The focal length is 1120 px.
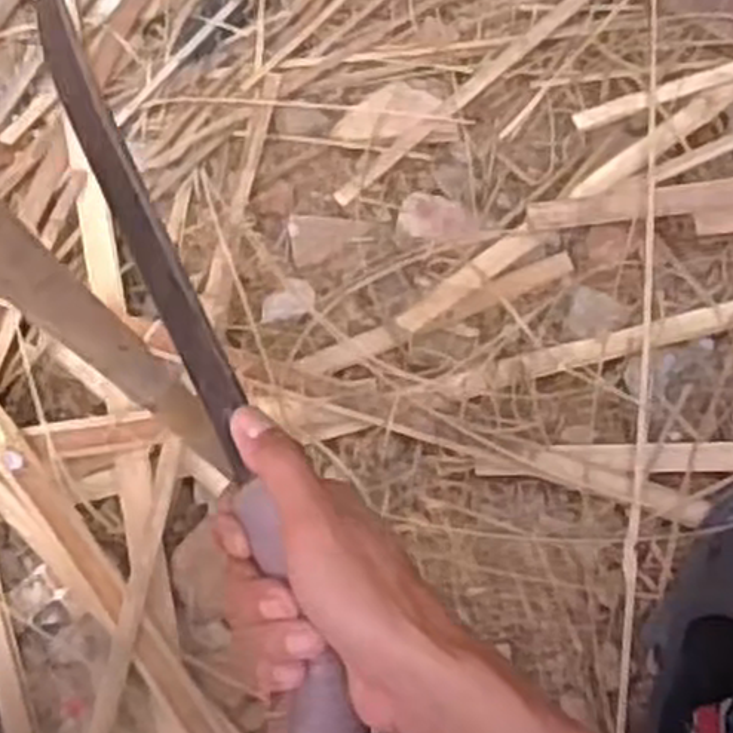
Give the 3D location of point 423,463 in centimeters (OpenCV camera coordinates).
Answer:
(4.8, 8.1, 93.8)

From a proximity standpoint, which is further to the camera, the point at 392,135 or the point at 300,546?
the point at 392,135

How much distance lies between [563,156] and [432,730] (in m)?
0.738

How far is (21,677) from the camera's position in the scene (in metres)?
0.906

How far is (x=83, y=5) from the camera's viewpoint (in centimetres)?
109.5

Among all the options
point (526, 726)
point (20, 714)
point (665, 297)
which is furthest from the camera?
point (665, 297)

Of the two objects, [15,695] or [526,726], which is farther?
[15,695]

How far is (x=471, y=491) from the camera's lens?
95.1 cm

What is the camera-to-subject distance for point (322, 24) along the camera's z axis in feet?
3.539

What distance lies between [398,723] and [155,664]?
1.568 ft

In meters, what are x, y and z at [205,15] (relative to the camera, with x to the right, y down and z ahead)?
(-0.157, -0.343, 1.086)

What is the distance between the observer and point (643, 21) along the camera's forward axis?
3.383 ft

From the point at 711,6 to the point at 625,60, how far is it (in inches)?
3.49

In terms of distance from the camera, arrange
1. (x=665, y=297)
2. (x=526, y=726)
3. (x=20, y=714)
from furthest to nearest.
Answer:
1. (x=665, y=297)
2. (x=20, y=714)
3. (x=526, y=726)

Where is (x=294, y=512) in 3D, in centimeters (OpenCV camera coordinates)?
(-2.9, 6.0, 46.0)

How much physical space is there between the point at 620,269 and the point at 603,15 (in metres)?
0.243

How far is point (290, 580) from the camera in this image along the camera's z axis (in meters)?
0.463

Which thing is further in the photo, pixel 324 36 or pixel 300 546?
pixel 324 36

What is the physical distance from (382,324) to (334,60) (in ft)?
0.867

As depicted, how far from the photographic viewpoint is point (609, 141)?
3.400 feet

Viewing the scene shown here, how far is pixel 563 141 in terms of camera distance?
107.1 centimetres

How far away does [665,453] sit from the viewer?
37.45 inches

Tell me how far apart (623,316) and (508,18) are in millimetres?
321
